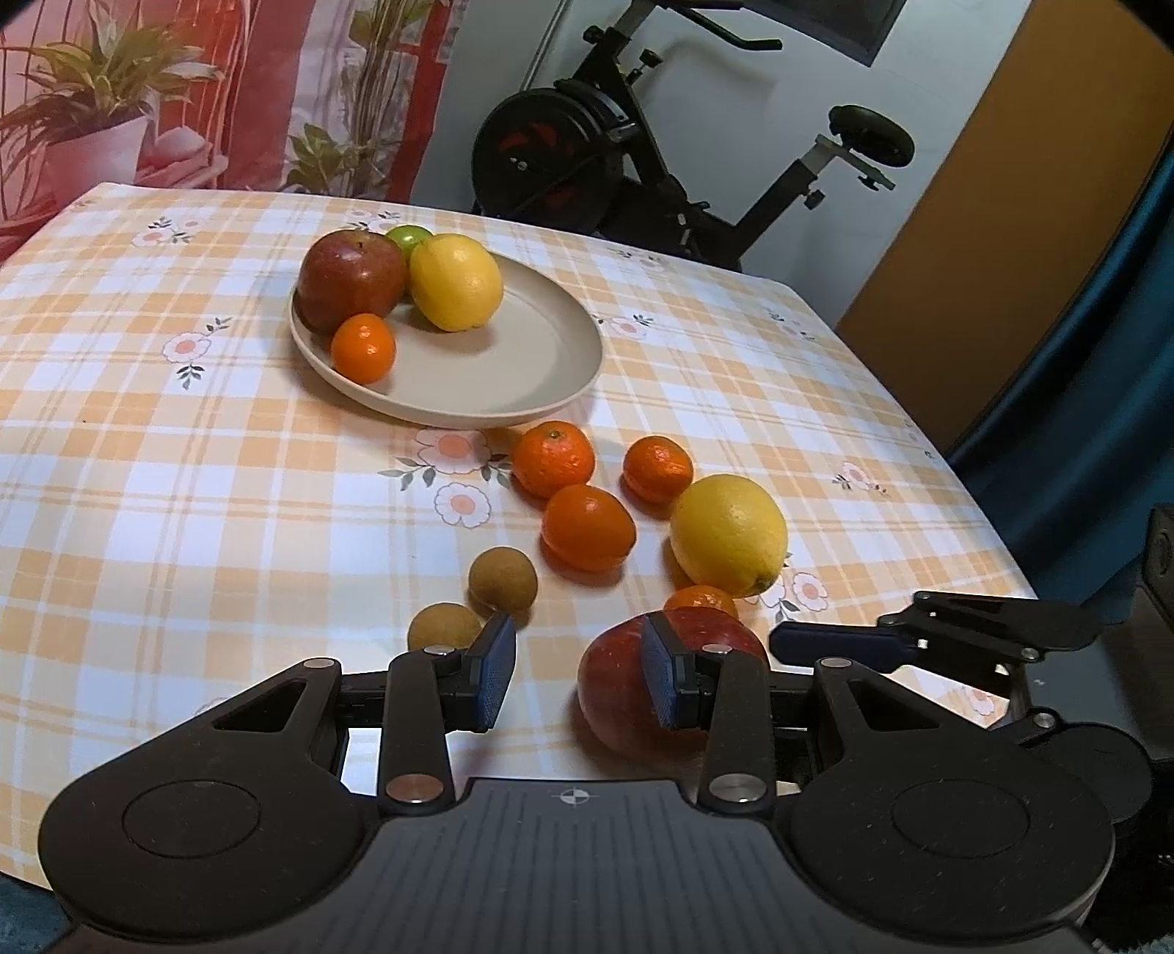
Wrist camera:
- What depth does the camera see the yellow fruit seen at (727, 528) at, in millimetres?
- The camera is 237 millimetres from the yellow fruit seen at (727, 528).
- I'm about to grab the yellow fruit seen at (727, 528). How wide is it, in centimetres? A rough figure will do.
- About 6 centimetres.
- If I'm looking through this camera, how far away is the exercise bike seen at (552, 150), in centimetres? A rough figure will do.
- Roughly 122 centimetres from the viewpoint.
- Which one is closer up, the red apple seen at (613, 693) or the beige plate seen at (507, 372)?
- The red apple is closer.
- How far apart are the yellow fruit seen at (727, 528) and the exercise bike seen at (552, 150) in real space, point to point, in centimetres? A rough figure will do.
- About 135 centimetres.
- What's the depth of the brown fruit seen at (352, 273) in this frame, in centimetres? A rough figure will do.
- Approximately 26 centimetres.
